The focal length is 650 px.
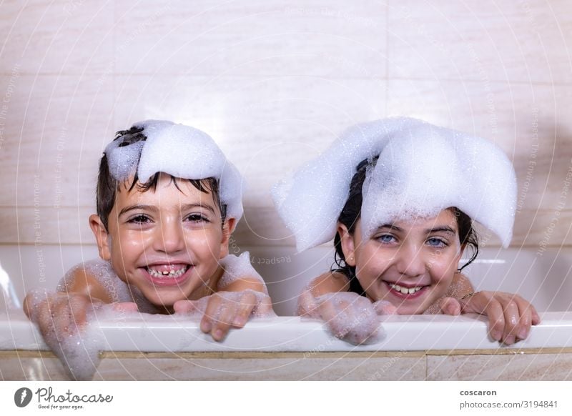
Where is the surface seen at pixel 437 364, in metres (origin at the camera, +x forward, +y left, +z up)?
(0.71, -0.16, -0.17)

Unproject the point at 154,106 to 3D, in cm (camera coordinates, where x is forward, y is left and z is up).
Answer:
(101, 20, 16)

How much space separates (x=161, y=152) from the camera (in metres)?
0.87

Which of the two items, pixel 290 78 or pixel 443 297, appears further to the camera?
pixel 290 78

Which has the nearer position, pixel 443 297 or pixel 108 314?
pixel 108 314

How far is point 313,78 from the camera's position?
1.08 meters

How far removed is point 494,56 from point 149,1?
1.84ft

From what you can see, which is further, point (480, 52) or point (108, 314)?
point (480, 52)

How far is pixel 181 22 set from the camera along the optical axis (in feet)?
3.44

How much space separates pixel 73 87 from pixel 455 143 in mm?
613

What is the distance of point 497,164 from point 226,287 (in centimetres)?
42

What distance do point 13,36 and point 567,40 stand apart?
888mm

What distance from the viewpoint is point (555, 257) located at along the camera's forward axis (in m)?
1.21

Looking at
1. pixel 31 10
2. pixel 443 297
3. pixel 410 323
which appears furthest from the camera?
pixel 31 10

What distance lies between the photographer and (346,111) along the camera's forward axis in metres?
1.06

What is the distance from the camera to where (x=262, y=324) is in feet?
2.23

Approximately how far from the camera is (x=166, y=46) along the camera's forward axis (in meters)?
1.06

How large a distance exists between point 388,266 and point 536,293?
40 centimetres

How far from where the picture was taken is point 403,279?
0.85m

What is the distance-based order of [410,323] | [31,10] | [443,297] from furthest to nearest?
1. [31,10]
2. [443,297]
3. [410,323]

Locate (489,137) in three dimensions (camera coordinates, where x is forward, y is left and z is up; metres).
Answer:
(1.05, -0.33, 0.11)

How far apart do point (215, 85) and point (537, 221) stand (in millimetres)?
600

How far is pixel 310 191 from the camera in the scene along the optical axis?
0.94m
